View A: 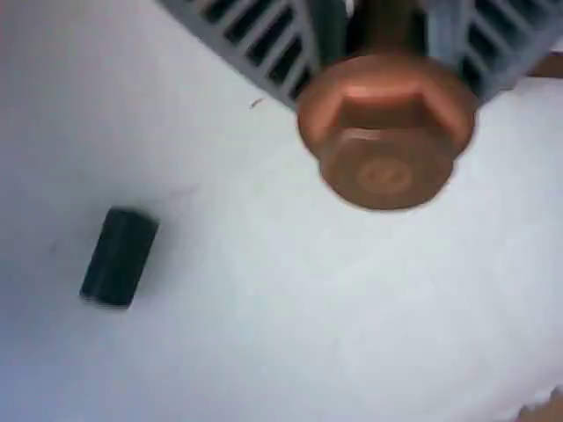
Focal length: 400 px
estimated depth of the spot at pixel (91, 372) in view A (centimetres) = 32
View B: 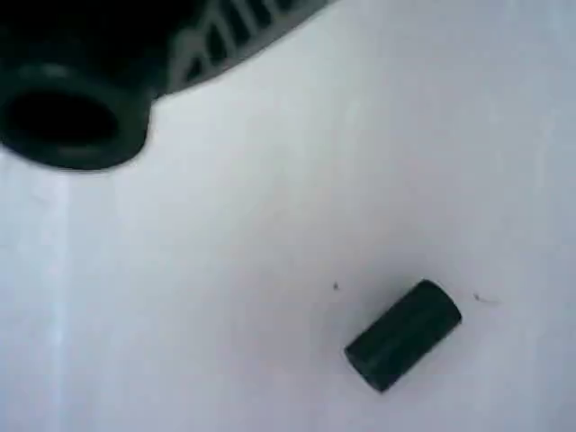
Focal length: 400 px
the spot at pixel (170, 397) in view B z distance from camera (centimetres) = 27
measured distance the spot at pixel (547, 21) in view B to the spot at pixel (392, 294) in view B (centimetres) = 22
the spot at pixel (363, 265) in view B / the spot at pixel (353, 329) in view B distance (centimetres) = 4
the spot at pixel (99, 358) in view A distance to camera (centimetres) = 32
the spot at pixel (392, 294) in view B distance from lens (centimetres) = 27
